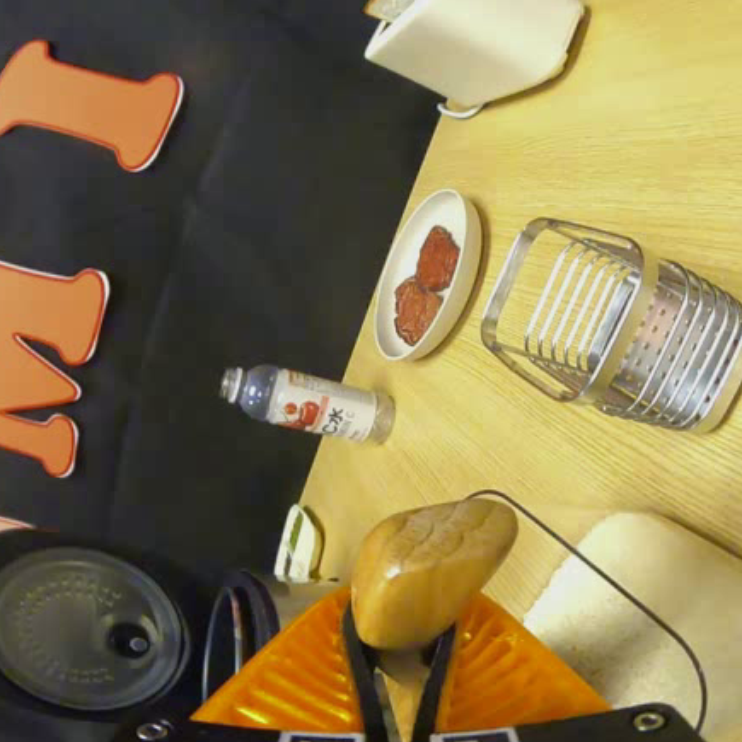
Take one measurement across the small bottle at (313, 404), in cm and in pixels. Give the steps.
True size ~ 18.7 cm
Opposite edges: (222, 384), (390, 421)
Apparent size = sqrt((390 - 222)**2 + (421 - 384)**2) = 172 px
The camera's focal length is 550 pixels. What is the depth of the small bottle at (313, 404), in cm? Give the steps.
Depth = focal length * true size / apparent size = 550 * 18.7 / 172 = 59.8 cm
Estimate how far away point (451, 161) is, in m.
0.688
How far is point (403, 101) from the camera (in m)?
0.759
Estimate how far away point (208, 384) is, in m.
0.790
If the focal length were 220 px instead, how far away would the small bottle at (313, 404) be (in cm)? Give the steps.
Depth = focal length * true size / apparent size = 220 * 18.7 / 172 = 23.9 cm
